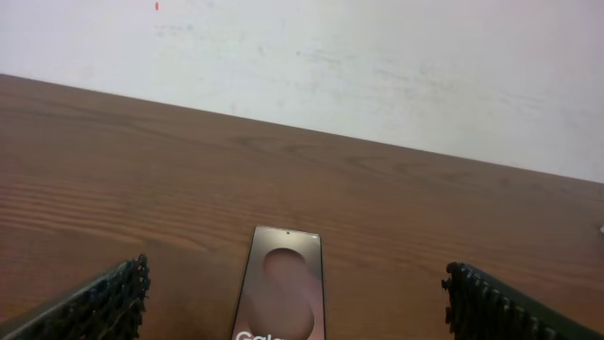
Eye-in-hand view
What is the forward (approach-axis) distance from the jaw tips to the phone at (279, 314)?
about 11.5 cm
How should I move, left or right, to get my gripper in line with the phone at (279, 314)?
left
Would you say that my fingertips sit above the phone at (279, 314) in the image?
yes
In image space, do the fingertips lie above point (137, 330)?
yes
